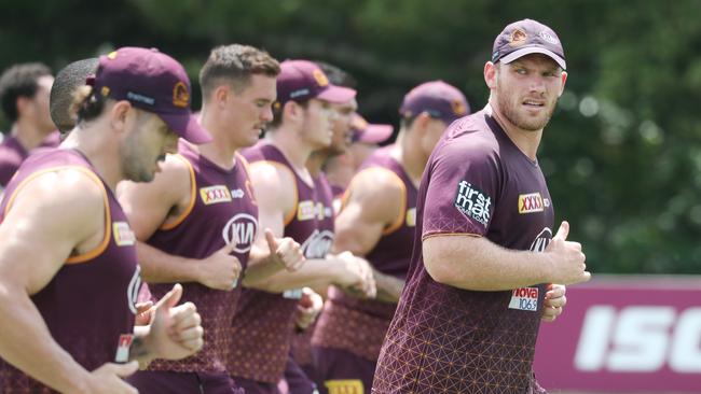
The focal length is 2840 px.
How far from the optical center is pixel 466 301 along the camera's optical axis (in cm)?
1137

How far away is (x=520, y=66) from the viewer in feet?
38.2

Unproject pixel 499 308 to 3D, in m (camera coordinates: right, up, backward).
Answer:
(0.60, -0.45, -11.48)

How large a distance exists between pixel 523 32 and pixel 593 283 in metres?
18.0

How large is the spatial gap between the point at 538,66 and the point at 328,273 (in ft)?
12.8

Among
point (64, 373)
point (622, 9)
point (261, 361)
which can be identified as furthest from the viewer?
point (622, 9)

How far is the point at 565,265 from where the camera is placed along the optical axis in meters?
11.1

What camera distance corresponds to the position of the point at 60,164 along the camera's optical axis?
9.70 meters

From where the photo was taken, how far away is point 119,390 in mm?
9664

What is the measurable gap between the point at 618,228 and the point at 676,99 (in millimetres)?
2949

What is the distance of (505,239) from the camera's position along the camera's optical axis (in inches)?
450

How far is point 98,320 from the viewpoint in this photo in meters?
9.87

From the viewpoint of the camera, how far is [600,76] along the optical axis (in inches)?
1610

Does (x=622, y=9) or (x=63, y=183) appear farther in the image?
(x=622, y=9)

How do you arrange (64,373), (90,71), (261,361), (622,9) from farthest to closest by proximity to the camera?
(622,9) → (261,361) → (90,71) → (64,373)

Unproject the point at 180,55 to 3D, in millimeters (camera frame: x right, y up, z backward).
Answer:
(-2712, 2265, -45375)

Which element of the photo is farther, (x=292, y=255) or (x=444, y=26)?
(x=444, y=26)

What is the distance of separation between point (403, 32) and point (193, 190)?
28430 millimetres

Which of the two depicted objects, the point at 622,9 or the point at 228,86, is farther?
the point at 622,9

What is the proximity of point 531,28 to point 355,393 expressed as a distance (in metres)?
6.71

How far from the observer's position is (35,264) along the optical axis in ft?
30.4

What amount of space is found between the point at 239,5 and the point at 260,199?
25.8 meters

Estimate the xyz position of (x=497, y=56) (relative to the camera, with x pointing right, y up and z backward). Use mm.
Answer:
(610, 584, -11781)
